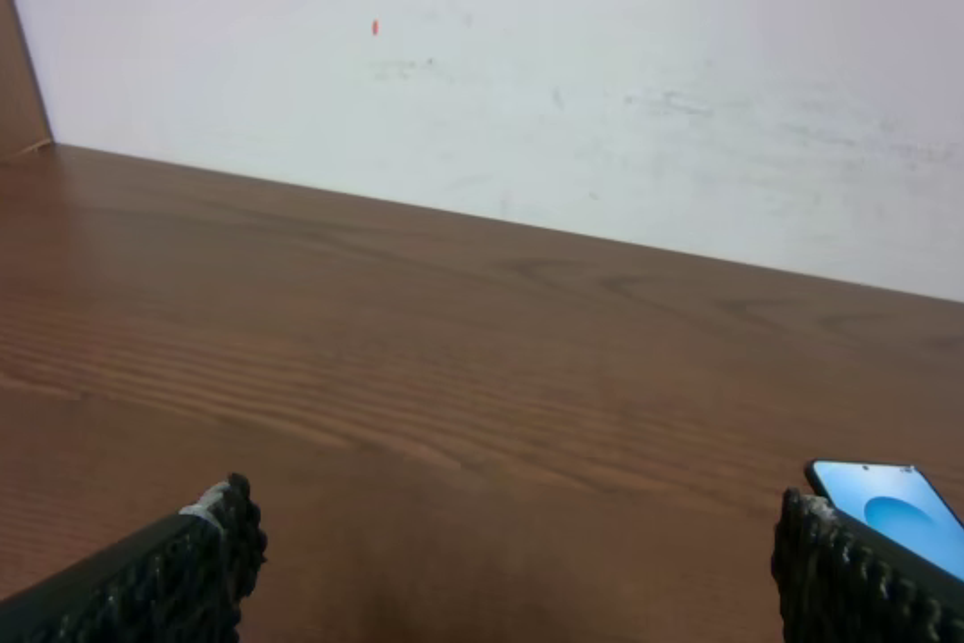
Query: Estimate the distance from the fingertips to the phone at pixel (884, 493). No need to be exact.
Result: 33 cm
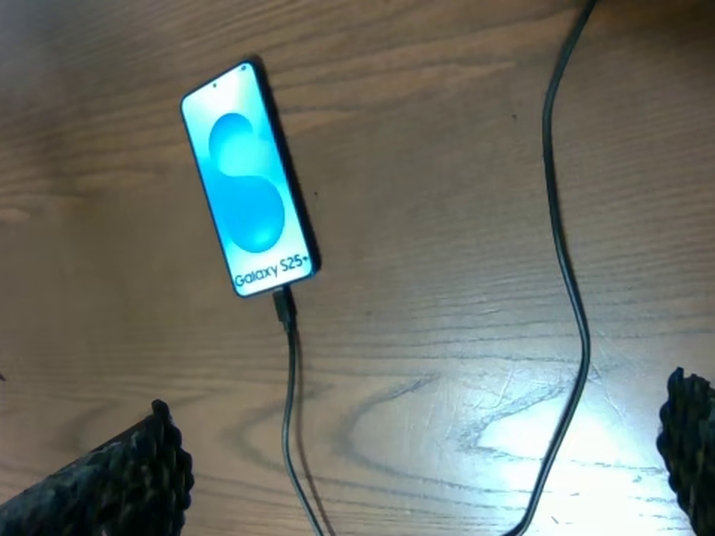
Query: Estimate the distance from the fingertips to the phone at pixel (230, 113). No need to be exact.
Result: 31 cm
